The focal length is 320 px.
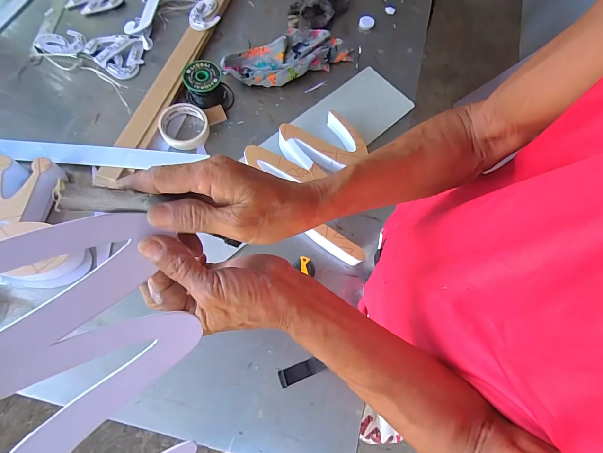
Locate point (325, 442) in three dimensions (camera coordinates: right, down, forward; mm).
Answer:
(36, 317, 471)

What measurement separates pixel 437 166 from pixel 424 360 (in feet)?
0.636

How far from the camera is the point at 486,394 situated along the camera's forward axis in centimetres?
29.6

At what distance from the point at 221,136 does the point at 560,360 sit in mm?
599

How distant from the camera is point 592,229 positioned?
7.18 inches

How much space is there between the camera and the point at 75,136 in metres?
0.613

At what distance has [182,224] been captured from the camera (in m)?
0.230

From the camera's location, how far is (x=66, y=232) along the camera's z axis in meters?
0.220

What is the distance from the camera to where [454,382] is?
0.306m

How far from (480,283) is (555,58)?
0.181m

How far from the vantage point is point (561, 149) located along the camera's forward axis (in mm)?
241

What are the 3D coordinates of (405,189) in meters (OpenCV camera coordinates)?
(0.107, -0.038, 0.328)

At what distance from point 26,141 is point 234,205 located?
594 mm

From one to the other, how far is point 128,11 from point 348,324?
2.725ft

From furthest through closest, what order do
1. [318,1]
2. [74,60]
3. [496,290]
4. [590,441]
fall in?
[318,1]
[74,60]
[496,290]
[590,441]

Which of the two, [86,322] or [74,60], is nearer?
[86,322]

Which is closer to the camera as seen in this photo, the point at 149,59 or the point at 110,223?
the point at 110,223

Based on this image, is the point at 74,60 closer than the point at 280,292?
No

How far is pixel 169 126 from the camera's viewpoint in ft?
2.068

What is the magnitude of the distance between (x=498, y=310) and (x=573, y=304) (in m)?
0.058

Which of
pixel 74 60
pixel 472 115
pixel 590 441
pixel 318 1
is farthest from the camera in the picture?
pixel 318 1

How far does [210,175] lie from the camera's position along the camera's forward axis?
22.1cm

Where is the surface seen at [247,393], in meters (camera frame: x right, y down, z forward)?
(-0.082, 0.251, 0.483)
